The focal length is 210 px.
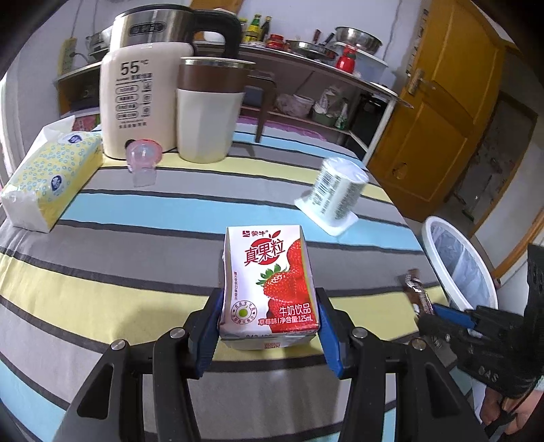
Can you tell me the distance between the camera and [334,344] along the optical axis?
73mm

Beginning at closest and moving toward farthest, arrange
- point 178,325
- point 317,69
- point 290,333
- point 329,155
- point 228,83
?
point 290,333 → point 178,325 → point 228,83 → point 329,155 → point 317,69

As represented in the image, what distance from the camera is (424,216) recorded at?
53.98 inches

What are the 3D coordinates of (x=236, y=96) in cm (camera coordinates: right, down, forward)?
(-3.9, -16.3, 20.0)

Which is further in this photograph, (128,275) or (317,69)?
(317,69)

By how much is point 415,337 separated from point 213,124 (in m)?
0.310

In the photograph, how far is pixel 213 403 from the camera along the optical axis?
0.088 meters

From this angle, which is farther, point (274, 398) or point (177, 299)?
point (177, 299)

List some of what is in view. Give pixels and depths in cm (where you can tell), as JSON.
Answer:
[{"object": "strawberry milk carton", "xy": [272, 282], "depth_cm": 11.1}, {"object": "cream mug", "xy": [207, 115], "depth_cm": 20.1}, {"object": "kettle", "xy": [146, 91], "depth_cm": 17.2}, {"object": "small pink cup", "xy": [143, 159], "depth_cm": 19.7}, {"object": "wrapper", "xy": [417, 292], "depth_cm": 17.1}, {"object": "tissue pack", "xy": [51, 176]}]

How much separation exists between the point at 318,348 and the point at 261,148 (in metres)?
0.295

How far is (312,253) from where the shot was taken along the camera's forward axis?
0.186 m

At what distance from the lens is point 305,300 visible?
10.4 cm

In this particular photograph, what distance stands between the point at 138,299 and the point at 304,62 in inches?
38.41

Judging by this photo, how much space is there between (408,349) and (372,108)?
4.611ft

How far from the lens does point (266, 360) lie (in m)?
0.115

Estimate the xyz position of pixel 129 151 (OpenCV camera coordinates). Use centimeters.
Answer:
(-15.9, -9.7, 18.2)

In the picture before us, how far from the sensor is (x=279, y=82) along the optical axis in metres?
0.993

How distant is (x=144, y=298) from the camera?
121 millimetres
